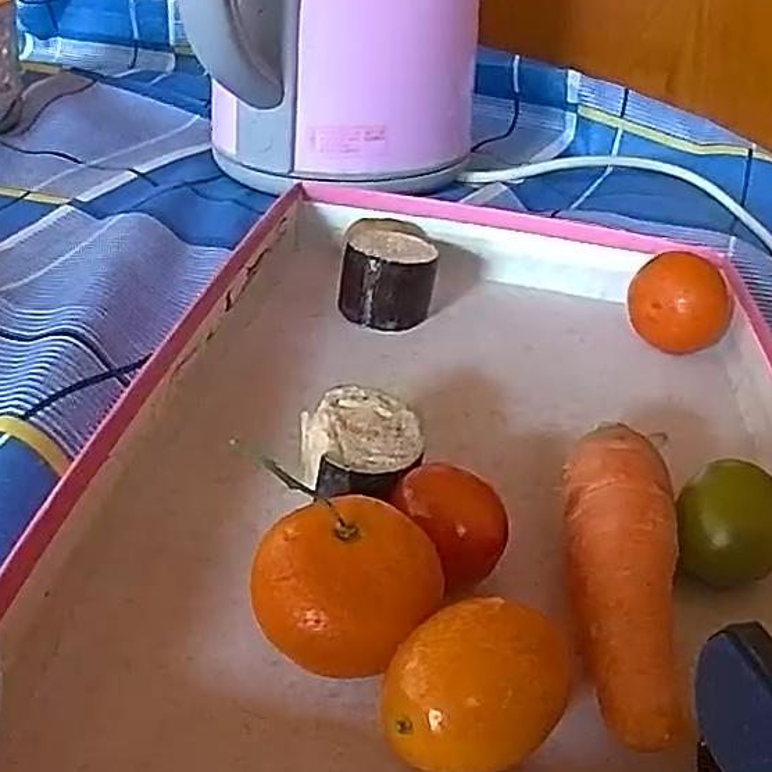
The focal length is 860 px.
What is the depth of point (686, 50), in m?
0.515
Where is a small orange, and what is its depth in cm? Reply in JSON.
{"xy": [478, 683], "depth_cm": 14.7}
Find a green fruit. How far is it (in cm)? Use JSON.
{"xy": [733, 514], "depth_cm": 19.5}
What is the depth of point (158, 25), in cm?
66.9
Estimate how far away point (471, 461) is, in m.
0.248
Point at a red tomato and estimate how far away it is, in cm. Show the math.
Position in the image: (463, 514)
Edge pixels: (424, 463), (489, 572)
Size in pixels = sqrt((489 - 424)^2 + (572 - 463)^2) = 127 px
Actual size ≈ 3.0 cm
Depth = focal length * actual size / size in pixels = 860 * 3.0 / 127 = 20.3 cm
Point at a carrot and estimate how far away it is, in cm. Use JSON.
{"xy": [617, 476], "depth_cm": 19.7}
